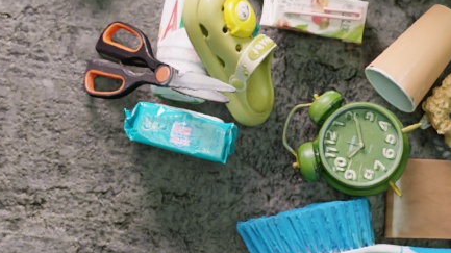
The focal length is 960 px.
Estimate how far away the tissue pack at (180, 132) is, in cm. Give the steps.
Edge pixels: (124, 116), (234, 144)
True size ≈ 13.2 cm
Size in the image = √((234 - 124)² + (144 - 116)²) = 114 px
Depth = focal length × true size / size in the image = 960 × 13.2 / 114 = 111.2 cm
